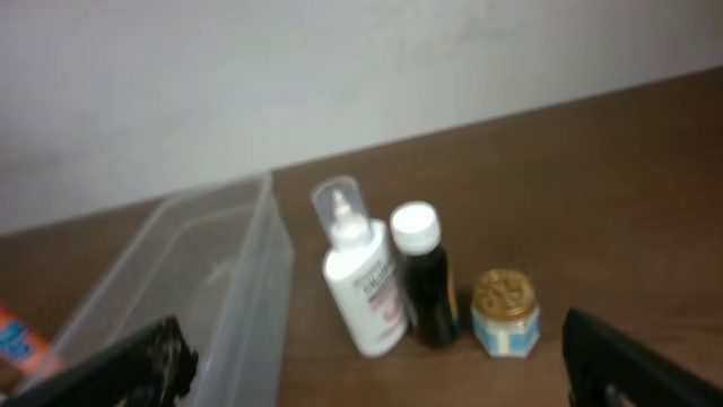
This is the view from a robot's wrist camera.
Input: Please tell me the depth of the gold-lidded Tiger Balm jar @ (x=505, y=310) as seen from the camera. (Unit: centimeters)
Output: About 23.1 cm
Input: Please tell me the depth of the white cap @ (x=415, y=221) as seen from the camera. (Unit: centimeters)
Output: About 23.0 cm
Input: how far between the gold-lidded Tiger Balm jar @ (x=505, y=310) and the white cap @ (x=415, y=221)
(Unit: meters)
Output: About 0.081 m
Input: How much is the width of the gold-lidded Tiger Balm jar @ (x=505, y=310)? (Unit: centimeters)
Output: About 4.2 cm
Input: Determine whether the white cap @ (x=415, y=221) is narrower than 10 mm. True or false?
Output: False
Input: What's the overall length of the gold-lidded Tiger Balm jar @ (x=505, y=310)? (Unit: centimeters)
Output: About 6.0 cm
